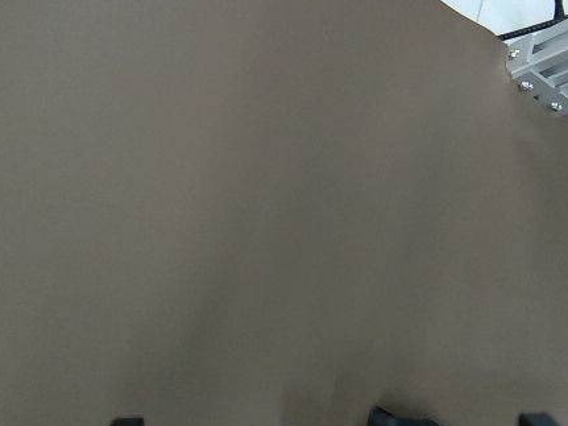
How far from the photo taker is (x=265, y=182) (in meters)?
0.347

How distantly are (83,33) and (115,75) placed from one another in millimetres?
27

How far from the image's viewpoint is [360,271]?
0.364 metres

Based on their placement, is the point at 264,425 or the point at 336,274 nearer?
the point at 264,425

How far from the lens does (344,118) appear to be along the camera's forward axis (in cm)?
38.3

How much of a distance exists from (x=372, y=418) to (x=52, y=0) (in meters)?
0.281

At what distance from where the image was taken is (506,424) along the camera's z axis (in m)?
0.388

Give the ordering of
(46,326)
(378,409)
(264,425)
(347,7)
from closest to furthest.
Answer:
(46,326) → (264,425) → (378,409) → (347,7)

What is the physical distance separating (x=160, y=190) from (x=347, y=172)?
0.119 meters

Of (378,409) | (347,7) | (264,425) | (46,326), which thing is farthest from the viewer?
(347,7)

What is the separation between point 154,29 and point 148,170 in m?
0.081

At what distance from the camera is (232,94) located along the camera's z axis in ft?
1.147

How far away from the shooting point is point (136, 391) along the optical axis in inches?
11.39

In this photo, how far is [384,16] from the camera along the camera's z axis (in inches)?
16.25

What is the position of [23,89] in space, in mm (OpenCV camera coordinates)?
(-127, -60, 296)

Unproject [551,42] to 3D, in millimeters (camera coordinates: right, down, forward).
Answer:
(189, -120, 431)

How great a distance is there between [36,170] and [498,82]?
32.9 cm

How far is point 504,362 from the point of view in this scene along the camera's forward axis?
400 millimetres

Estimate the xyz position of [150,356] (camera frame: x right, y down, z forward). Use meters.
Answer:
(-0.064, 0.069, 0.296)

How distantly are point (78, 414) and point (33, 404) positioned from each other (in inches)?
0.78

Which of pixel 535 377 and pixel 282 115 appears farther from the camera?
pixel 535 377

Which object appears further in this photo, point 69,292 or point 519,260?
point 519,260

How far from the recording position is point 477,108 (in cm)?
43.8
